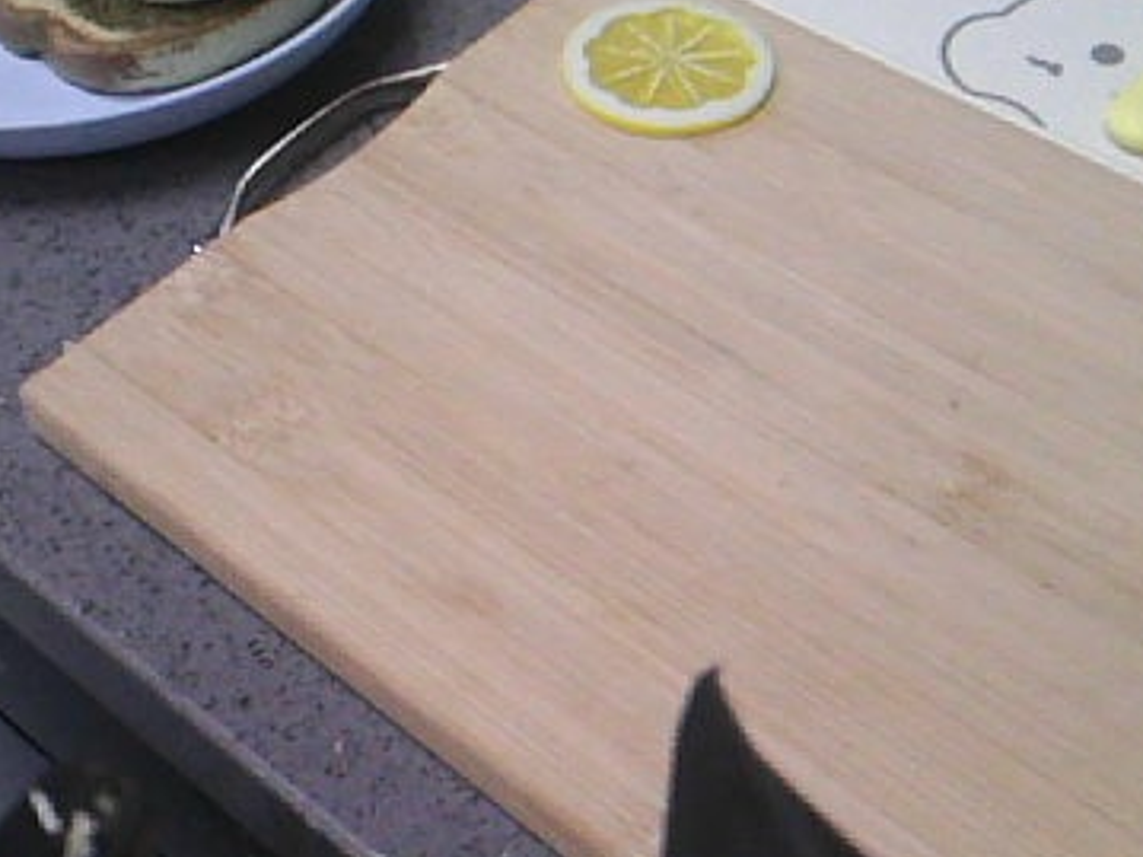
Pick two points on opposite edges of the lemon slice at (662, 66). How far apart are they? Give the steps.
True size ≈ 5.8 cm
Edge pixels: (561, 66), (772, 66)
Size in the image = 772 - 561 = 211 px
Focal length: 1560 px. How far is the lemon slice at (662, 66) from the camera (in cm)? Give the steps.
Distance from the camera = focal length · true size / size in the image = 1560 · 5.8 / 211 = 42.9 cm
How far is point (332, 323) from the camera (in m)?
0.386
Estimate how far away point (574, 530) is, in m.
0.345
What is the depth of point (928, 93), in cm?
43.2
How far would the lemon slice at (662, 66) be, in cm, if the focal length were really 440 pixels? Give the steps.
Distance from the camera = focal length · true size / size in the image = 440 · 5.8 / 211 = 12.1 cm
